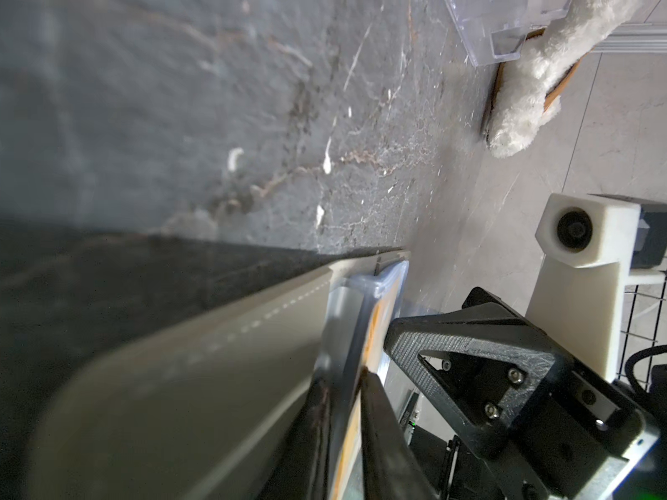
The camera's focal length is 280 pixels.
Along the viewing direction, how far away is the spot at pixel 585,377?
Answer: 5.1in
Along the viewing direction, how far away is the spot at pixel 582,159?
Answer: 23.0in
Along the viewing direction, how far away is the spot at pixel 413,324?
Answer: 5.1in
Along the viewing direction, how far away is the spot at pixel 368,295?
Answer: 3.5in
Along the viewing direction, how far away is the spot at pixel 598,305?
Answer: 5.1in
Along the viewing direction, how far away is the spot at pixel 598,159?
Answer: 22.5in
